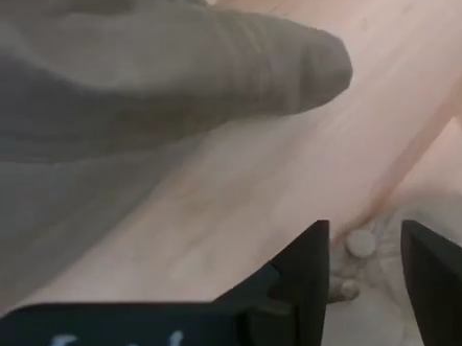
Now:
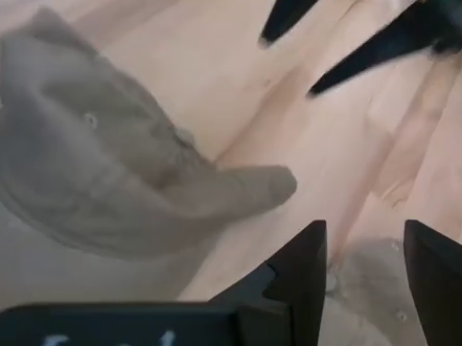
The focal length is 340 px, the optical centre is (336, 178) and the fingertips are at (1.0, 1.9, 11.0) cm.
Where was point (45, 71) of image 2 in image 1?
out of view
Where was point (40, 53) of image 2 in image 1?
out of view
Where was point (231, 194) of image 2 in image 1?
[213, 62]
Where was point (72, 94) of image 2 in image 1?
out of view
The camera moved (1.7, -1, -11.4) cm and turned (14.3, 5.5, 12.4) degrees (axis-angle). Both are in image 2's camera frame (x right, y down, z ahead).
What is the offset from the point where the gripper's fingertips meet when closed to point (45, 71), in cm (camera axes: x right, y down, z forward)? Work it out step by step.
In image 1: out of view, so can't triangulate
Depth ≈ 16.9 cm
Right of the camera ≈ -14.7 cm
Down from the camera ≈ -5.4 cm
Offset = (right, down, depth) − fingertips = (-14.7, -5.4, 16.9) − (1.0, 1.9, 11.0) = (-15.7, -7.3, 5.9) cm
Between the fingers? no
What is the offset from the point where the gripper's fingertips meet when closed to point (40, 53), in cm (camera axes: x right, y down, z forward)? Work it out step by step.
In image 1: out of view, so can't triangulate
Depth ≈ 17.3 cm
Right of the camera ≈ -15.3 cm
Down from the camera ≈ -6.5 cm
Offset = (right, down, depth) − fingertips = (-15.3, -6.5, 17.3) − (1.0, 1.9, 11.0) = (-16.3, -8.4, 6.3) cm
Between the fingers? no
